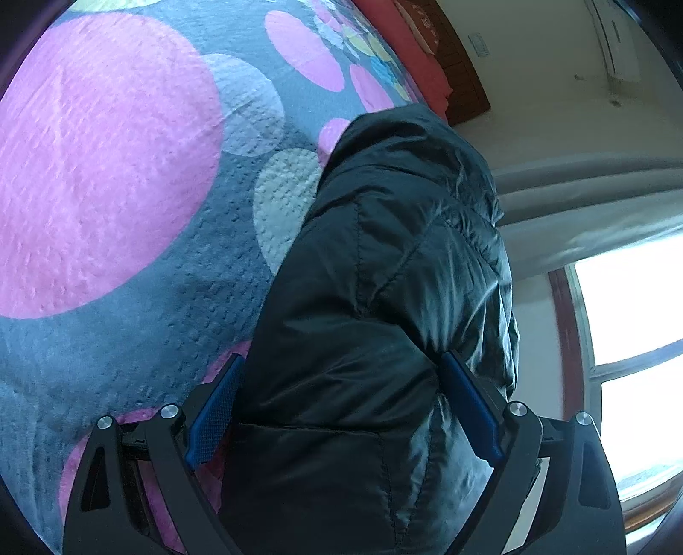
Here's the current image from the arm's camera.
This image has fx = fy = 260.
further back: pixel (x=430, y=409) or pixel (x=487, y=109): pixel (x=487, y=109)
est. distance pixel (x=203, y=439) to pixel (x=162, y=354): 3.8 centimeters
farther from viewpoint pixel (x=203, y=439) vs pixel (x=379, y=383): pixel (x=379, y=383)
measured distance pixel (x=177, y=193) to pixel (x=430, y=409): 13.8 centimeters
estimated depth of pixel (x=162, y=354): 8.2 centimeters
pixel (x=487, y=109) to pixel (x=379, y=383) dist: 188.5 centimeters
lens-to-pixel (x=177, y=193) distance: 9.3 centimeters
